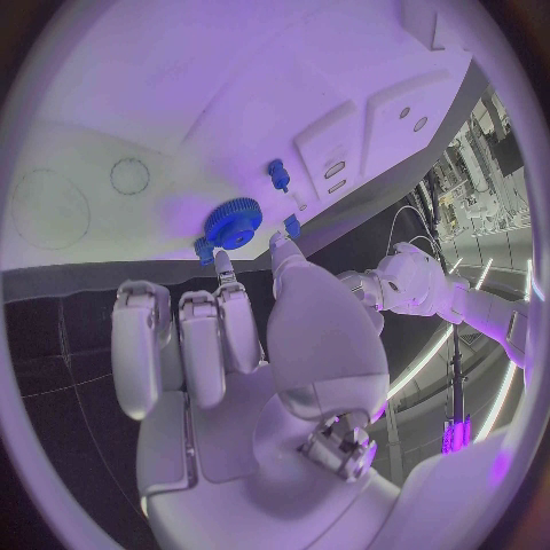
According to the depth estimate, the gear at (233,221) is 13.6 centimetres from the camera.
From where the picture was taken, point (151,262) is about 14.5 centimetres away.
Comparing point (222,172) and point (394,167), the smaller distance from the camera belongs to point (222,172).
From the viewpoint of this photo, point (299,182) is 15.0 centimetres away.
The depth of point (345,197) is 23.8 centimetres.
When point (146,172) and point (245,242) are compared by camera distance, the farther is point (245,242).
